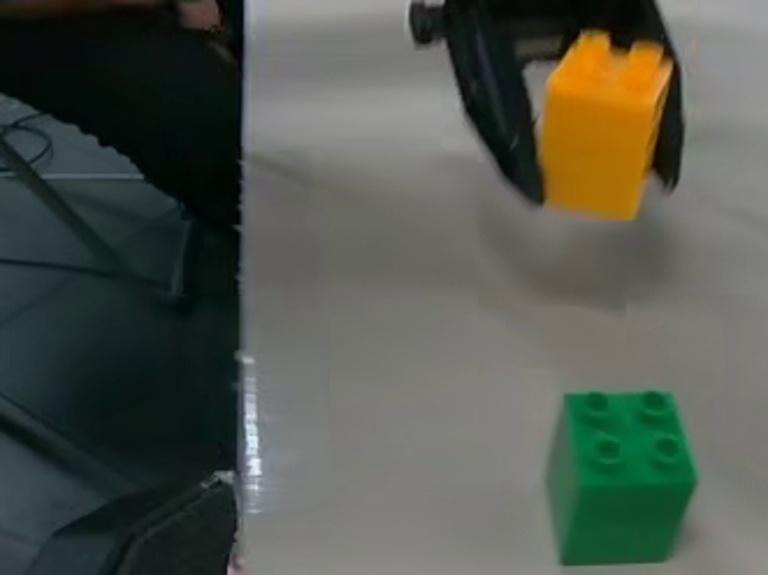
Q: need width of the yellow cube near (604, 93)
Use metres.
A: 0.033 m, roughly.
